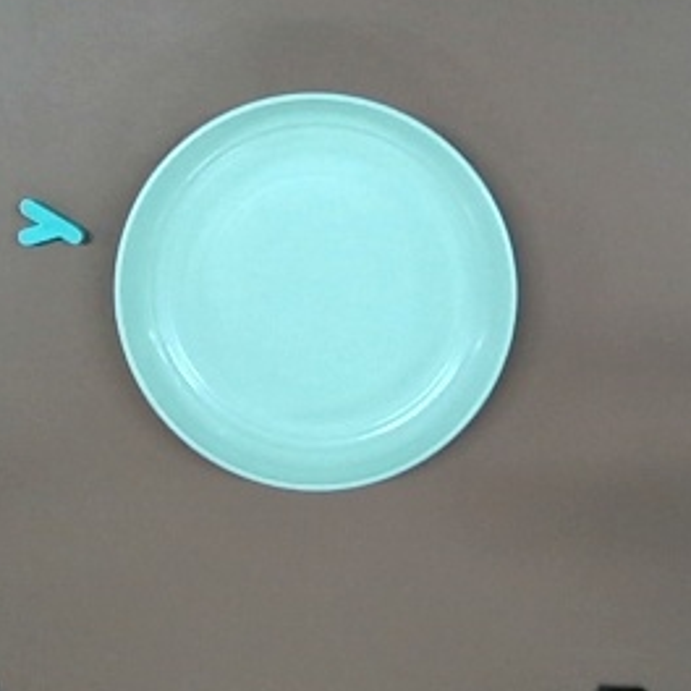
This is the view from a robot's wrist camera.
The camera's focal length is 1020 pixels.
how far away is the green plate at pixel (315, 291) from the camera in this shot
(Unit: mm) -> 520 mm, roughly.
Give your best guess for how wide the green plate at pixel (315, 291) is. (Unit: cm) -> 20.1 cm
